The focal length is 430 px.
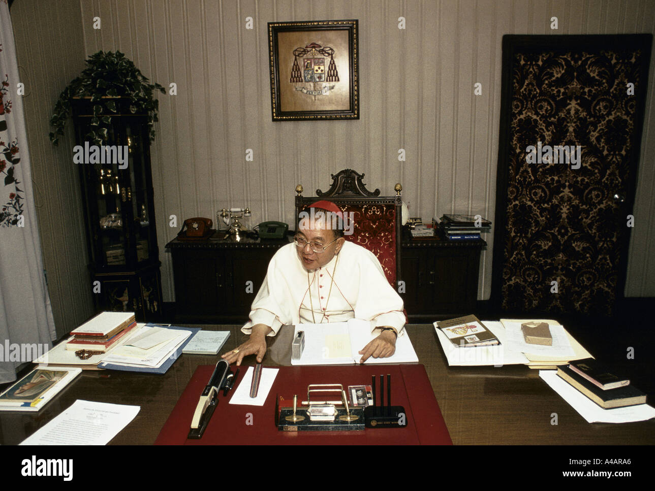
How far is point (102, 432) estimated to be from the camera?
1.19 meters

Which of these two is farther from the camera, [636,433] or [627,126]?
[627,126]

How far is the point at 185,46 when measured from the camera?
12.4 ft

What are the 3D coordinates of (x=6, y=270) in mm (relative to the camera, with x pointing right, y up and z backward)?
(-1969, -153, -2643)

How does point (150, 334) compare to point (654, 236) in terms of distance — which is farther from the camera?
point (654, 236)

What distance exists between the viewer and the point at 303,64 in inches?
147

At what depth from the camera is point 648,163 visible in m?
3.91

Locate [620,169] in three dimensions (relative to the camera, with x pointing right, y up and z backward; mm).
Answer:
(2612, 675, -3861)

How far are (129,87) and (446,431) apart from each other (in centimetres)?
330

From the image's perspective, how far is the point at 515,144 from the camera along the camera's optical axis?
3847 mm

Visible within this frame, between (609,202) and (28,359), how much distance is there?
4817mm

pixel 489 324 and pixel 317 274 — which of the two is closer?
pixel 489 324

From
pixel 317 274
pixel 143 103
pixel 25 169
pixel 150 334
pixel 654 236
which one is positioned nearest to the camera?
pixel 150 334

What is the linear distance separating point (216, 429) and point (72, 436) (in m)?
0.39

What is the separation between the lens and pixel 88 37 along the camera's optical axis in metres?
3.78

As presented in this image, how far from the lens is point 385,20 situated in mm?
3672

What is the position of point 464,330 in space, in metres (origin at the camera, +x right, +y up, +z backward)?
(0.54, -0.33, -1.70)

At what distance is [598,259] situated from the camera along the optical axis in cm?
401

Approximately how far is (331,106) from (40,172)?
2.34 meters

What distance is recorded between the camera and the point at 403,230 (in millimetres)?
3719

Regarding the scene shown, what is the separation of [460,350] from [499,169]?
9.05 feet

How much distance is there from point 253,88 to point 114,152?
130 cm
